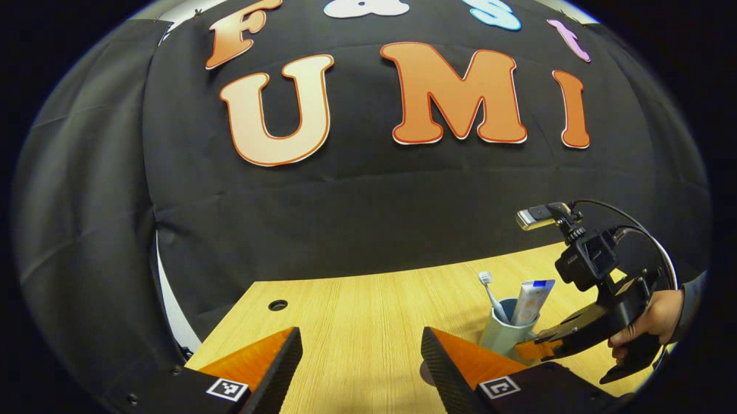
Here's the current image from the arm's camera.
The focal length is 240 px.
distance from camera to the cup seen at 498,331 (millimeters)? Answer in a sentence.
Looking through the camera, the cup seen at 498,331 is about 273 millimeters away.
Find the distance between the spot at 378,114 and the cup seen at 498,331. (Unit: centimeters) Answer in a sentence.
The vector from the spot at 378,114 to the cup seen at 498,331 has a length of 57 centimeters.
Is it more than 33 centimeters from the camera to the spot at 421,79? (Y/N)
Y.
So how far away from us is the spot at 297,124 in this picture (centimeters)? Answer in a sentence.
The distance from the camera to the spot at 297,124 is 54 centimeters.
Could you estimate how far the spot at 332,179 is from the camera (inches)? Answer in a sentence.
Looking through the camera, the spot at 332,179 is about 23 inches away.
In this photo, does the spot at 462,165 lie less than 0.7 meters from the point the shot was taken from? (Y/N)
Y.
